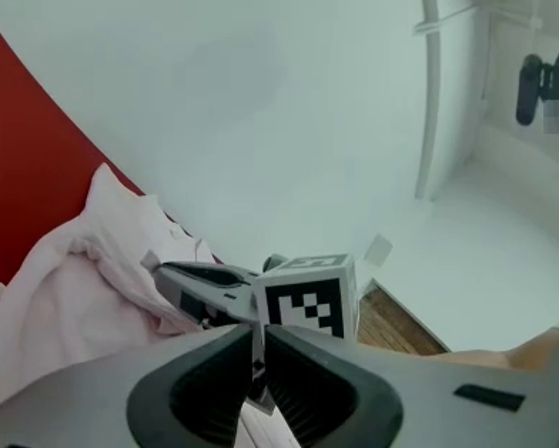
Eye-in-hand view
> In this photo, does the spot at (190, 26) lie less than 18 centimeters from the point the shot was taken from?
Nope.
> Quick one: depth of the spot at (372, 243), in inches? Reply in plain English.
The distance from the camera to the spot at (372, 243) is 61.4 inches.
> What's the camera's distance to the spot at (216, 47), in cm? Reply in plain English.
In this image, the depth of the spot at (216, 47) is roughly 39.2 centimeters.
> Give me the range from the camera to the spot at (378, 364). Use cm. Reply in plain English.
The range from the camera to the spot at (378, 364) is 6.5 centimeters.
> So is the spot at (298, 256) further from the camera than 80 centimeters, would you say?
Yep.
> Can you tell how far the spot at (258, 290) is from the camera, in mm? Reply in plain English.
Seen from the camera, the spot at (258, 290) lies at a depth of 145 millimeters.
